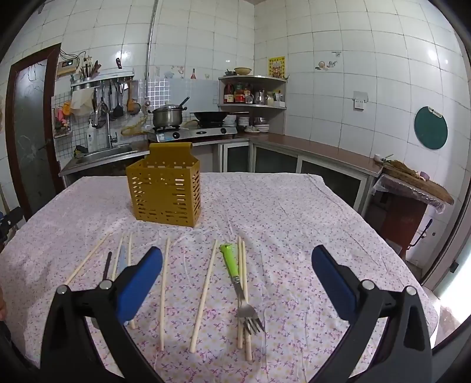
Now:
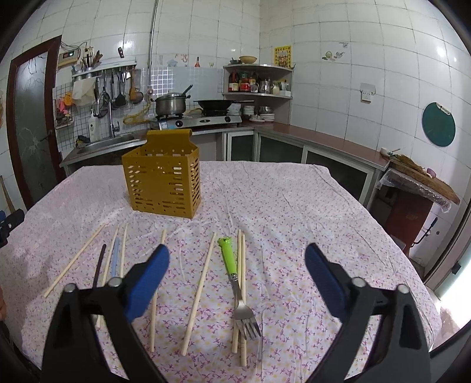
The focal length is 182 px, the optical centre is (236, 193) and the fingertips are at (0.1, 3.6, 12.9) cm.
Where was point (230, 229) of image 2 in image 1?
[230, 237]
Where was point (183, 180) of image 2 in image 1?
[185, 191]
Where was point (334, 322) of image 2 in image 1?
[331, 318]
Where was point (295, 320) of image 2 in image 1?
[295, 317]
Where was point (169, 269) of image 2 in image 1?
[173, 273]
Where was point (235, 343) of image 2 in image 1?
[240, 340]
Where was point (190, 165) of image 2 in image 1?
[192, 177]
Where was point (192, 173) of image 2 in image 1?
[193, 184]
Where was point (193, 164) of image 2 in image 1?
[194, 176]
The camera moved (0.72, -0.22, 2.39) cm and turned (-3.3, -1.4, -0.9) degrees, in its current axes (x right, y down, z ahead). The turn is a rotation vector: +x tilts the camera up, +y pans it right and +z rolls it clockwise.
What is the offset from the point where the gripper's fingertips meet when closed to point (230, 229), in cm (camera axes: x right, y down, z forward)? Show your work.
Match in image 1: (230, 237)
Lens distortion: small
With the camera's turn undone = (230, 237) rotated by (3.3, 1.4, 0.9) degrees = (234, 226)
Parallax in x = 234 - 230 = 4 px, too small to triangulate
Estimated depth ≈ 33.2 cm
Right of the camera = (x - centre x) × depth / focal length = (230 - 236) × 33.2 / 182 = -1.1 cm
Down from the camera = (y - centre y) × depth / focal length = (229 - 193) × 33.2 / 182 = 6.6 cm
Offset = (right, down, depth) - fingertips = (-1.1, 6.6, 33.2) - (0.1, 3.6, 12.9) = (-1.2, 3.0, 20.3) cm
Would the fingertips close on that exact spot? no
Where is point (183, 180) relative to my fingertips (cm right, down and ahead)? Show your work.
Match in image 1: (185, 191)
Lens distortion: small
With the camera's turn undone = (185, 191) rotated by (3.3, 1.4, 0.9) degrees = (190, 180)
Parallax in x = 190 - 183 = 7 px, too small to triangulate
Estimated depth ≈ 32.2 cm
Right of the camera ≈ -9.7 cm
Down from the camera ≈ -2.4 cm
Offset = (right, down, depth) - fingertips = (-9.7, -2.4, 32.2) - (0.1, 3.6, 12.9) = (-9.8, -6.0, 19.3) cm
Would the fingertips close on that exact spot? no
